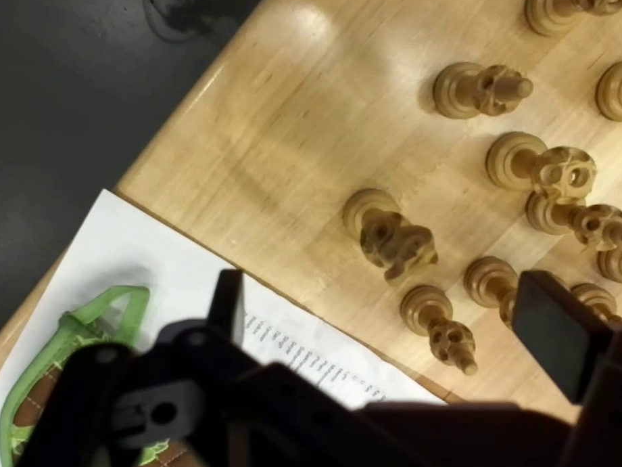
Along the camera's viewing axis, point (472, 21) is 25.0 cm out.
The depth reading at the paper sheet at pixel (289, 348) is 29.0 cm.
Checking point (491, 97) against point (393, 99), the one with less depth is point (491, 97).
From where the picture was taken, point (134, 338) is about 27.4 cm away.
